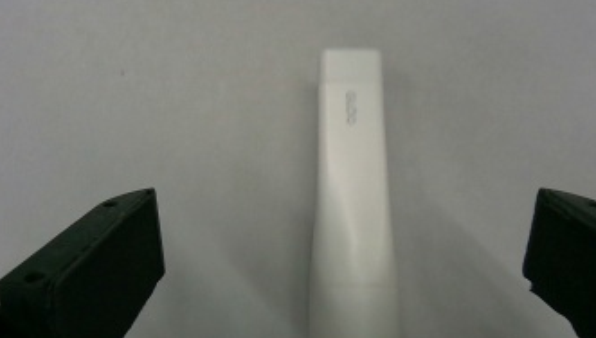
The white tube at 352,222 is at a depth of 0.103 m.
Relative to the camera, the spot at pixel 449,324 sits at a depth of 0.112 m.
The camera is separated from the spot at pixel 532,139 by 0.129 m.
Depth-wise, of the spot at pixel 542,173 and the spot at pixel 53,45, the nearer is the spot at pixel 542,173.
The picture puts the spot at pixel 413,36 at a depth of 0.143 m.
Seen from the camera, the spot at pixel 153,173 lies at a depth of 0.131 m.
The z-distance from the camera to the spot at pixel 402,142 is 0.130 m.
